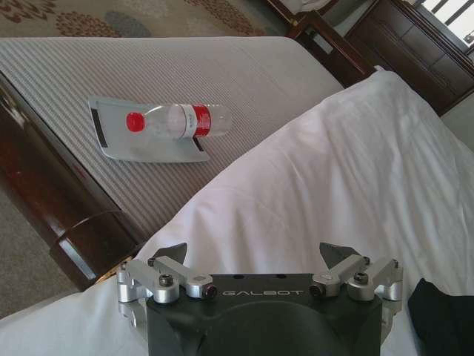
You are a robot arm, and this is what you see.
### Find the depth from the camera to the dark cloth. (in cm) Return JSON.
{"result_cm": 33.5}

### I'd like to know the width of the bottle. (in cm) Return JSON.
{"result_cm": 6.2}

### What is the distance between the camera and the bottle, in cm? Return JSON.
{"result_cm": 52.6}

